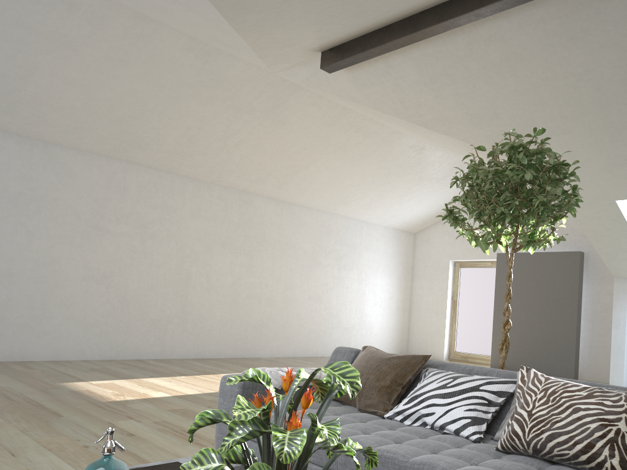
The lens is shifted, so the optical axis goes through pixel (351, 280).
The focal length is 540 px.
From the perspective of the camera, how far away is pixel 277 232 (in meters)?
9.56

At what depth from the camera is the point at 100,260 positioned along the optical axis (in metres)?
7.39

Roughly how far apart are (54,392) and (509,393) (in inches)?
163

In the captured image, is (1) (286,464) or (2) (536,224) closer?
(1) (286,464)

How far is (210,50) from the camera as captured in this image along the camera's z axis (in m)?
5.98

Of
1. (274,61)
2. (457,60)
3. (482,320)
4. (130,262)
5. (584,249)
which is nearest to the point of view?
(457,60)

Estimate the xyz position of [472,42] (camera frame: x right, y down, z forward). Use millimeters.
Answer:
(1141, -2236, 5112)

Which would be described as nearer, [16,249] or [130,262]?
[16,249]

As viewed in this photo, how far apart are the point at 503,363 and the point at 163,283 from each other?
6159mm

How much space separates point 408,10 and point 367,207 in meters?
5.91

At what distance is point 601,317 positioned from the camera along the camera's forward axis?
31.0 feet

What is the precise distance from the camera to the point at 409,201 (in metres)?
10.7

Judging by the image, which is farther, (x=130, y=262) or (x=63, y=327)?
(x=130, y=262)

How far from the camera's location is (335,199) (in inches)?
394

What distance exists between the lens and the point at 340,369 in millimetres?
1171

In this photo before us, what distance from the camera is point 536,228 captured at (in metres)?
2.89

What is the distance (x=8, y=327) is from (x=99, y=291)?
1.15m

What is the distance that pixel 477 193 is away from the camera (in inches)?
120

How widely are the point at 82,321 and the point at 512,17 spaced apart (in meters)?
6.25

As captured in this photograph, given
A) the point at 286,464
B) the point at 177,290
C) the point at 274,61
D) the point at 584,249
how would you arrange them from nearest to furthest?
the point at 286,464 < the point at 274,61 < the point at 177,290 < the point at 584,249

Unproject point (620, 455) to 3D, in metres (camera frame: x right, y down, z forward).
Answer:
(0.91, 0.59, 1.83)

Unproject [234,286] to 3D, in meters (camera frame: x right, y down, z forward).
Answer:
(-1.91, 0.11, 8.94)

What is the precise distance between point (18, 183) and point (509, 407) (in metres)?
6.60
